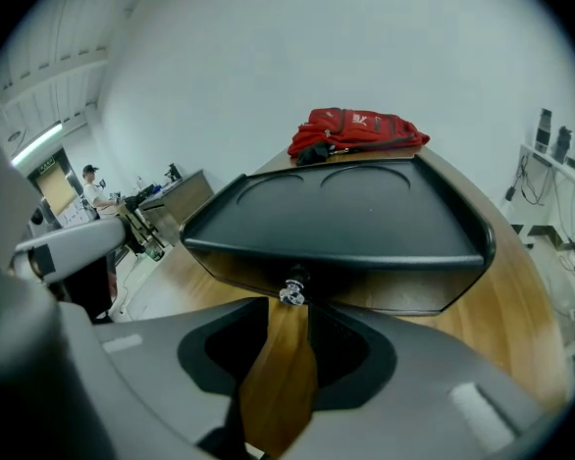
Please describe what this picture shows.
A gripper is positioned before a dark, tray-like object with a small shiny knob at its front, with a red fabric item behind it and a person standing in the background of a white-walled room.
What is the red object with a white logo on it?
A red fabric item, possibly a bag
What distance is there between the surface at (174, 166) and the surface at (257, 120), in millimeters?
1129
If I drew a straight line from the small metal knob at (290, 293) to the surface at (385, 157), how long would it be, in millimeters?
435
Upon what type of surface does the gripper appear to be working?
A wooden tabletop
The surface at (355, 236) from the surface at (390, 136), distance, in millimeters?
529
